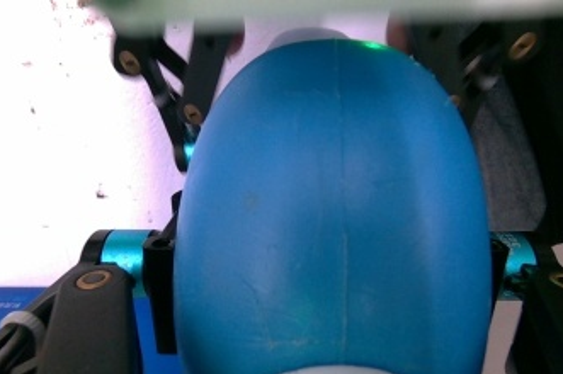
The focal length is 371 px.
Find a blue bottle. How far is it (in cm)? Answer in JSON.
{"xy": [330, 230], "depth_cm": 6.1}
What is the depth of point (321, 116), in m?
0.065
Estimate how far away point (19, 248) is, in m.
0.308
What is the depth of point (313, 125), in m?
0.065
